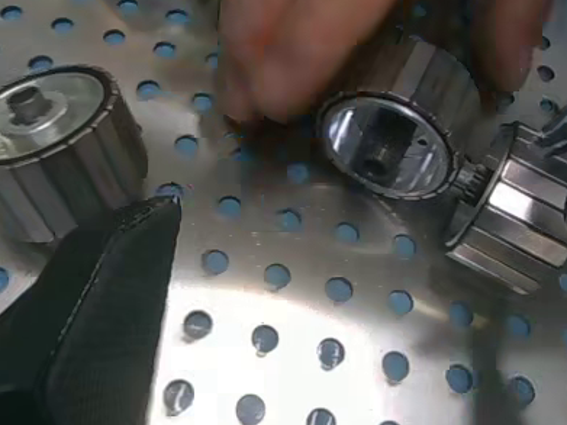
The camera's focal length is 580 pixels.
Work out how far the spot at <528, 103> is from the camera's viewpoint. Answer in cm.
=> 16.8 cm.
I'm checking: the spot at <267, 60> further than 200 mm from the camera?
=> No.
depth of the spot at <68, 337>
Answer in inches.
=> 2.5 in.
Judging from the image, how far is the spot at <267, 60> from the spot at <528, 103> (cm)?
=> 8.9 cm.
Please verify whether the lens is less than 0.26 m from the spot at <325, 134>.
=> Yes.
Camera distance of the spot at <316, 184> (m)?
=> 0.145 m.
